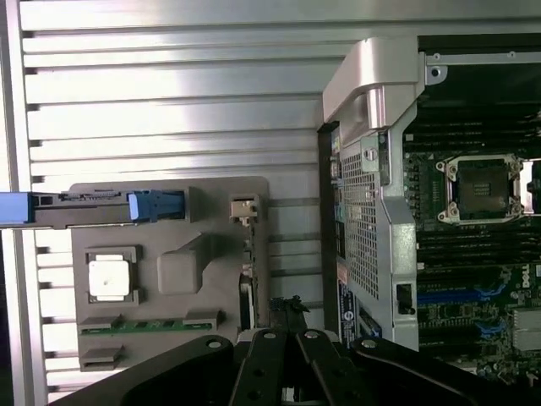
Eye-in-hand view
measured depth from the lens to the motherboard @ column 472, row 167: 14.2 in
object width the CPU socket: 3.3 in
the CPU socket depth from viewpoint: 14.2 in
